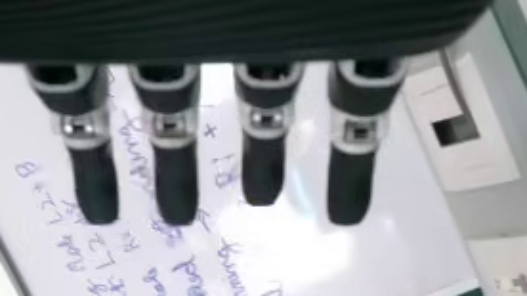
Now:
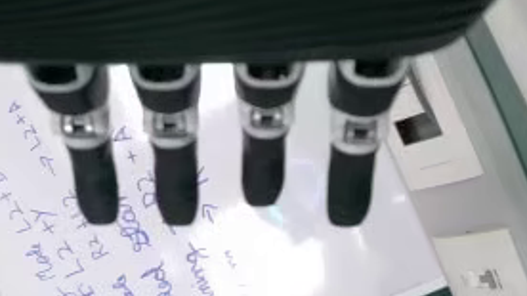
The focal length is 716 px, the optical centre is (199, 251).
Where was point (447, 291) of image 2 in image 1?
[480, 292]
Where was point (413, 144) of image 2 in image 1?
[450, 145]
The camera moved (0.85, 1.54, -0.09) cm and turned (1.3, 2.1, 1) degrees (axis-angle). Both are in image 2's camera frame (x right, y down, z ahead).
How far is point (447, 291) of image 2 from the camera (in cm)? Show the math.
In image 1: (480, 292)
Lens distortion: too large to triangulate
Depth by eye: about 90.0 cm
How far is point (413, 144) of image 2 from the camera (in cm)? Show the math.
In image 1: (450, 145)
Lens distortion: too large to triangulate
Depth by eye: about 80.6 cm
